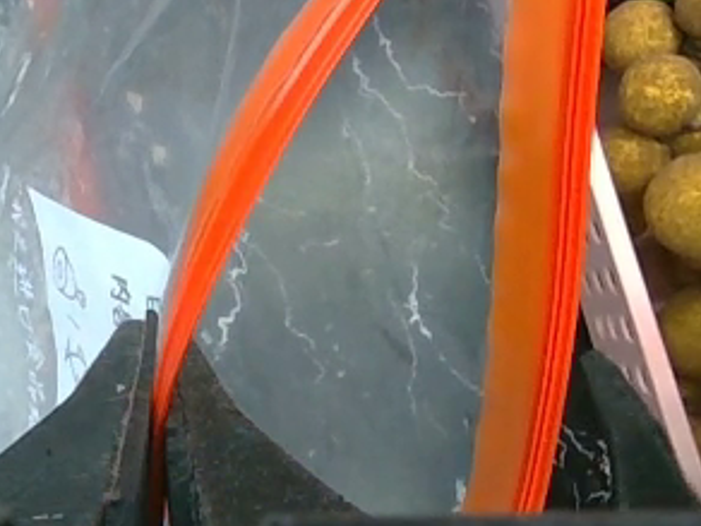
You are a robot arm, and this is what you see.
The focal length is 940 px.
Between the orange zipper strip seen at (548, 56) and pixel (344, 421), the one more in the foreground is the orange zipper strip seen at (548, 56).
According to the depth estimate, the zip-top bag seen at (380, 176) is 13.5in from the camera.
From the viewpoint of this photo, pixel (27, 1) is 13.0in away.
